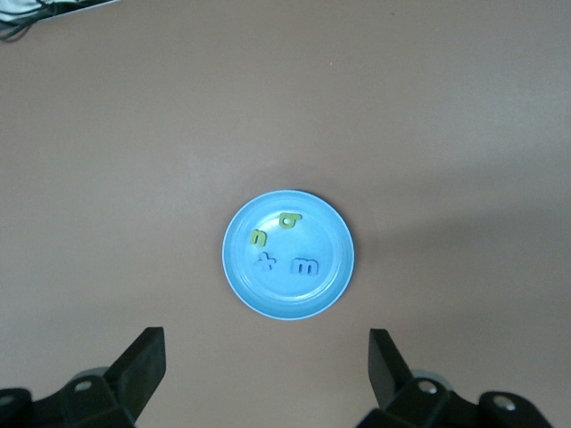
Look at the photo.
The camera sees the point at <290, 111> at a depth of 0.523 metres.
Along the camera's viewing axis, the sky blue plate located at <326, 242> is 0.535 metres out.
The camera sees the point at <375, 102> at a depth of 0.510 metres.
The point at <250, 402> sits 0.582 metres from the camera.
